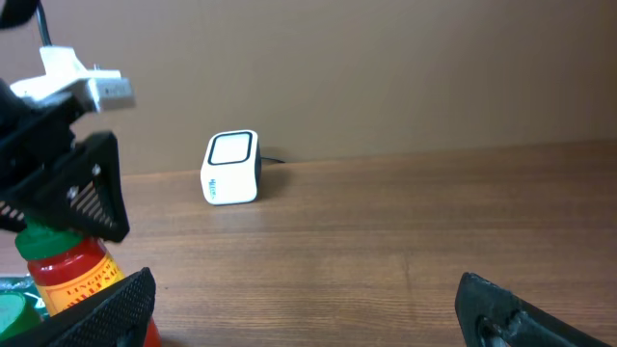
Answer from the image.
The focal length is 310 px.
After a 200 millimeters push forward along its pointing axis, is the end effector still shy of the green cap at pixel (43, 241)? Return JSON.
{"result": false}
Tell me whether the green cap at pixel (43, 241) is left or right of the end effector. Return JSON.
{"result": "left"}
